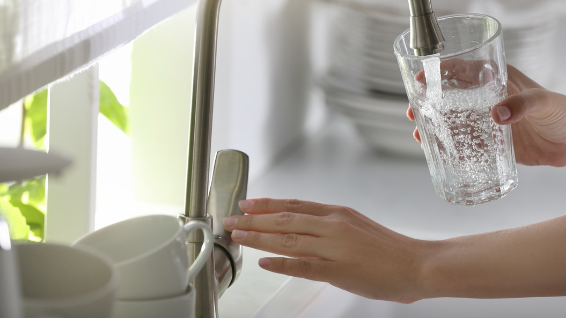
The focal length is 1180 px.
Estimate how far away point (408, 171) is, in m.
1.415
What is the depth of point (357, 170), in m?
1.416
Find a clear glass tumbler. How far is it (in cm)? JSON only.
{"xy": [461, 108], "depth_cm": 90.0}
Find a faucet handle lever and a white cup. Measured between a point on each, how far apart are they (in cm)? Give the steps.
Faucet handle lever: at (225, 208), depth ≈ 95.9 cm
White cup: at (151, 254), depth ≈ 77.8 cm
Gap across the image ≈ 3.5 cm
Depth gap = 95.9 − 77.8 = 18.1 cm
Straight-line distance = √(gap across the image² + depth gap²) = √(3.5² + 18.1²) = 18.4 cm
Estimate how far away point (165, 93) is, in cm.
119.8
